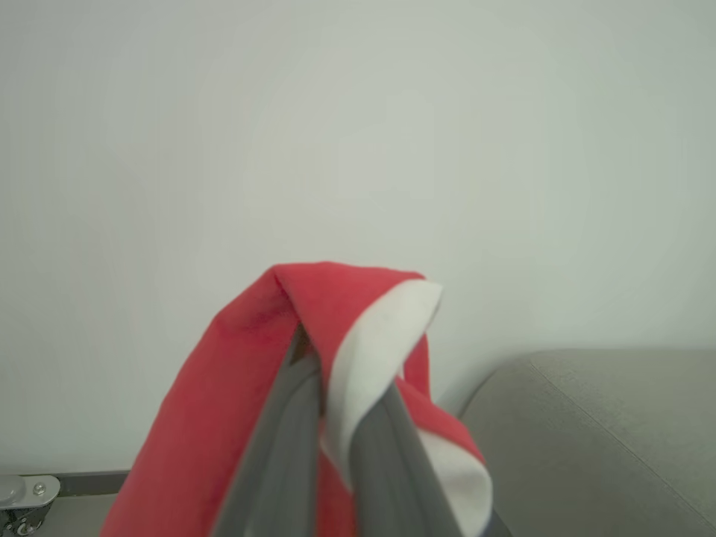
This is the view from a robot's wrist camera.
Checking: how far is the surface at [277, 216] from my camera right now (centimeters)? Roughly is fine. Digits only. 45
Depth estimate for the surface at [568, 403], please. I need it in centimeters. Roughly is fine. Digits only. 54
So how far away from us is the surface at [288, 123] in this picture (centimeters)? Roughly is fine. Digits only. 41
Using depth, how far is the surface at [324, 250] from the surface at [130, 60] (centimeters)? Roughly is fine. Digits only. 29
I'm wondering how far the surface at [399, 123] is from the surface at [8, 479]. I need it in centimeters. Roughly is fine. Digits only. 71
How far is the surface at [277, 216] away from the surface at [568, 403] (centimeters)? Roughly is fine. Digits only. 50
